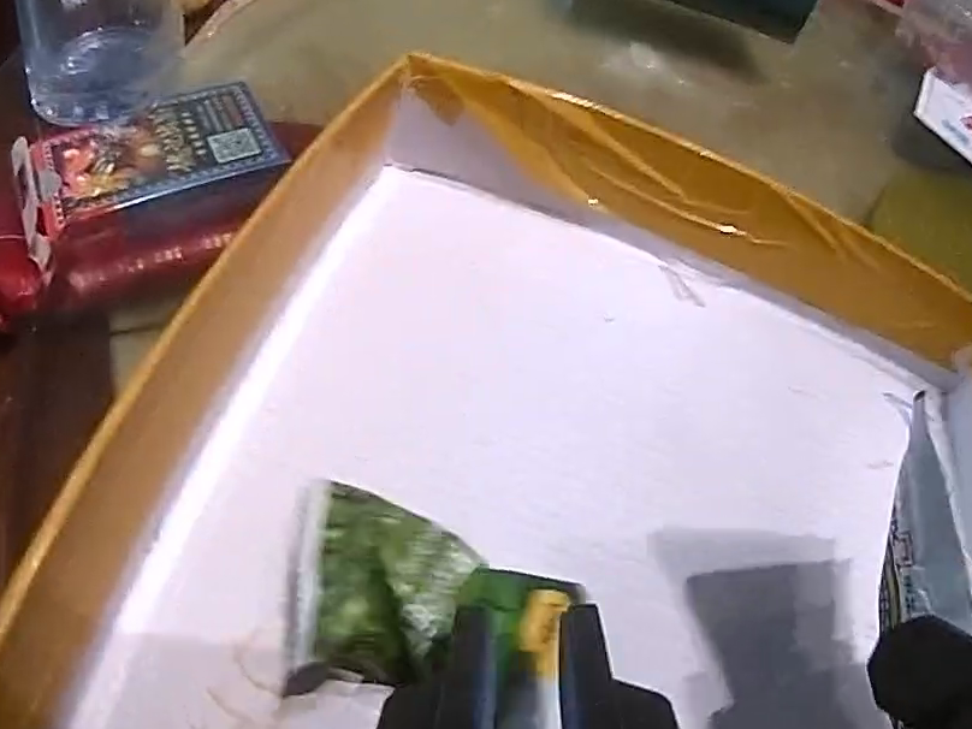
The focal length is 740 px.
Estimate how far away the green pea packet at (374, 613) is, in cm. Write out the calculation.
Actual size: about 3.6 cm
Opposite edges: (359, 682), (400, 504)
Size in the image = sqrt((400 - 359)^2 + (682 - 504)^2) = 183 px
Distance = focal length * actual size / size in the image = 740 * 3.6 / 183 = 14.6 cm
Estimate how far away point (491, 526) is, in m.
0.170
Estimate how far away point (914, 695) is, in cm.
10.2
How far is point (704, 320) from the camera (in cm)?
22.4
